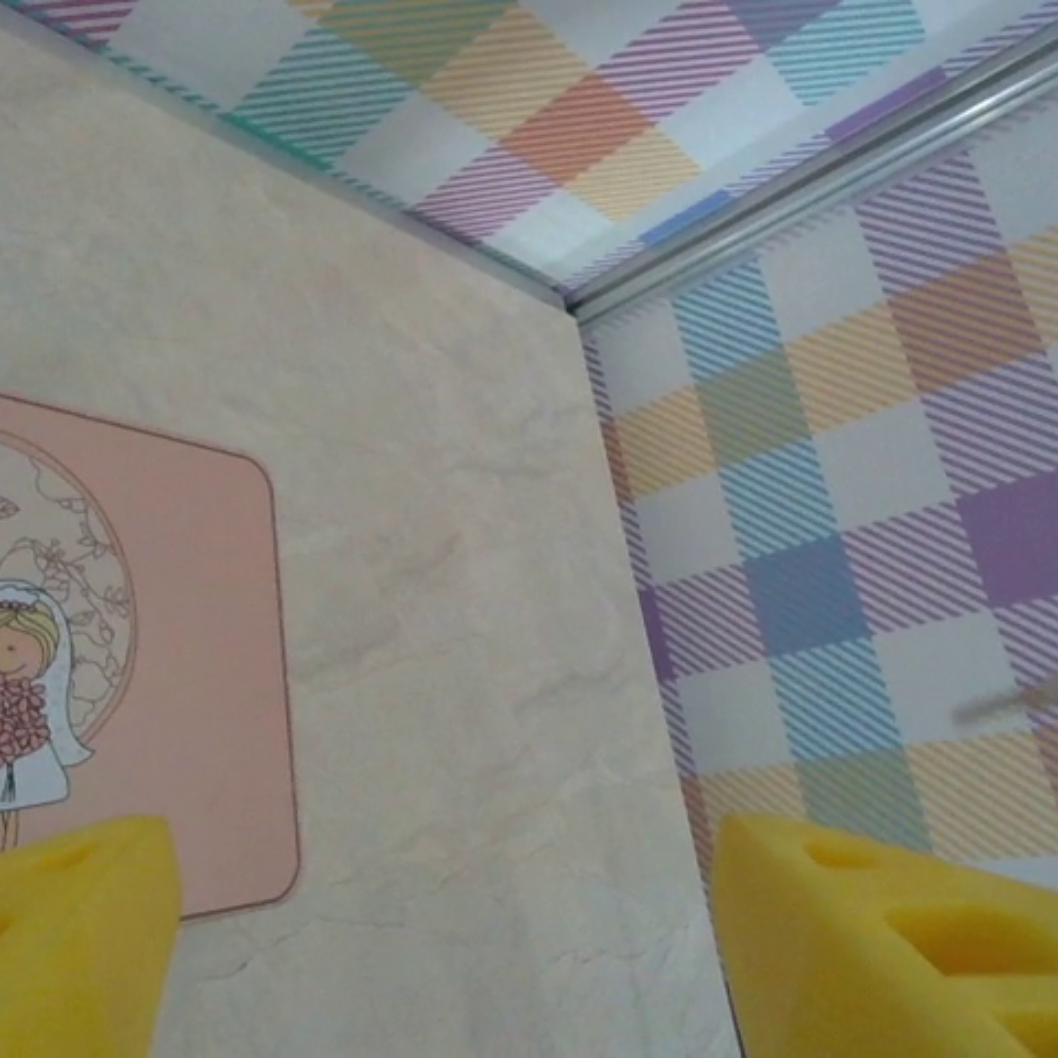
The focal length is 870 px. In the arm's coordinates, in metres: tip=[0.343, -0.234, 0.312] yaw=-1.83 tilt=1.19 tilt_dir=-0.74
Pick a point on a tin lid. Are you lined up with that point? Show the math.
Tin lid: pixel (12, 664)
Spot straight below the gripper: left of the picture
Error right in the picture: about 0.028 m
Error up in the picture: about 0.080 m
Picture right, in the arm's axes = (cos(yaw), sin(yaw)) = (cos(-1.83), sin(-1.83)) = (-0.256, -0.967)
Picture up, in the arm's axes = (-sin(yaw), cos(yaw)) = (0.967, -0.256)
Move = error right * picture right + error up * picture up = 0.028 * (-0.256, -0.967) + 0.080 * (0.967, -0.256) = (0.070, -0.048) m
Goal = tip + move = (0.343, -0.234) + (0.070, -0.048) = (0.413, -0.282) m
Distance to move = sqrt(0.070^2 + (-0.048)^2) = 0.085 m
Lined up (within 0.02 m)? 0.085 >= 0.02, so no
